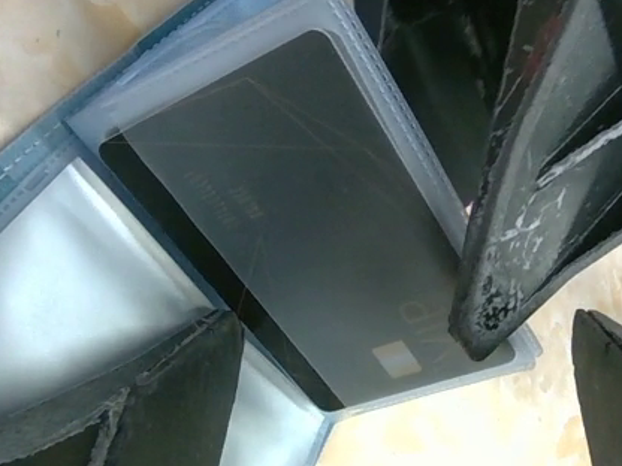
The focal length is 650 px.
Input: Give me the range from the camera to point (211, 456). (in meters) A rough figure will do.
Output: The distance between the lens and point (211, 456) is 0.13 meters.
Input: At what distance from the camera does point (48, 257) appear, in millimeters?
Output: Point (48, 257) appears at a camera distance of 136 millimeters.
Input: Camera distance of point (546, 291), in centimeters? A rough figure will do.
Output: Point (546, 291) appears at a camera distance of 13 centimeters.
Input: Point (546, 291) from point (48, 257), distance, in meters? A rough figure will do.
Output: Point (546, 291) and point (48, 257) sit about 0.10 meters from each other.
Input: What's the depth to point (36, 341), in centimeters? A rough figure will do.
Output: Measured from the camera, point (36, 341) is 13 centimeters away.
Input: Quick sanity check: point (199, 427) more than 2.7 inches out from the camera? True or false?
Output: True.
